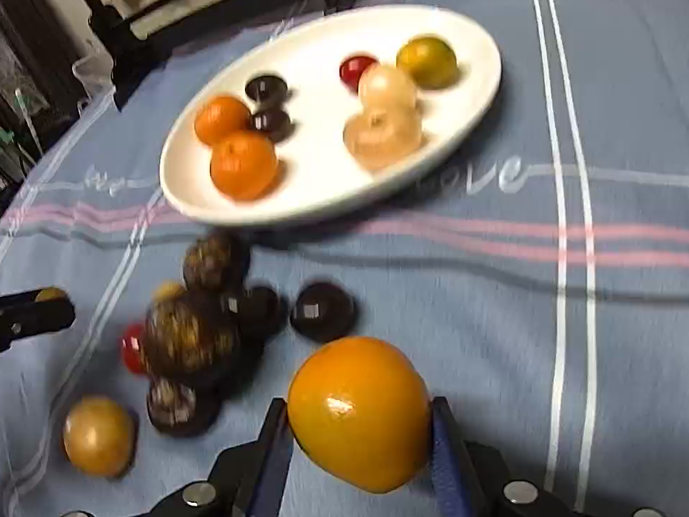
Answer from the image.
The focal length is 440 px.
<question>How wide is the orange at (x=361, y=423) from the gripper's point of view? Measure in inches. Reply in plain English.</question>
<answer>The physical width of the orange at (x=361, y=423) comes out to 1.7in.</answer>
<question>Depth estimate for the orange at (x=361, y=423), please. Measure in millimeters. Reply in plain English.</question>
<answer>The range from the camera to the orange at (x=361, y=423) is 103mm.</answer>
